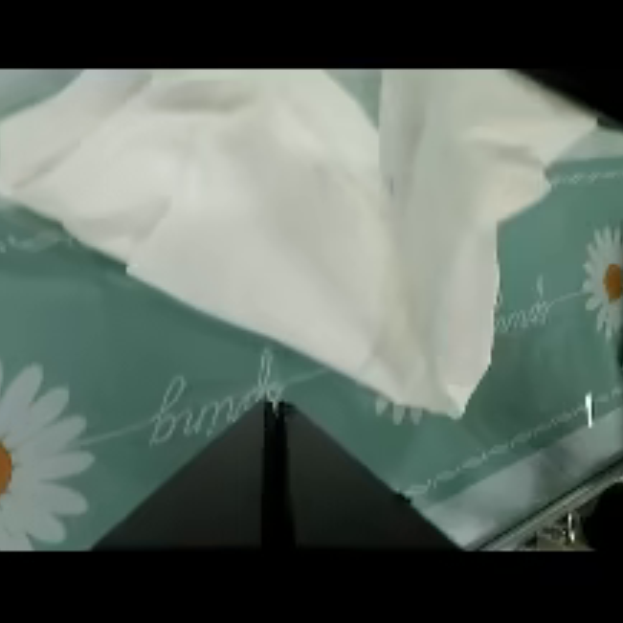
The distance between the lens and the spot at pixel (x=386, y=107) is 51.9 cm.
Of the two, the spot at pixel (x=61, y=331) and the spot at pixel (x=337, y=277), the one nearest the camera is the spot at pixel (x=61, y=331).
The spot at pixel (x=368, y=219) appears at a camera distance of 50.2 cm.
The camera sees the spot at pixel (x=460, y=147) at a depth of 57.1 cm.
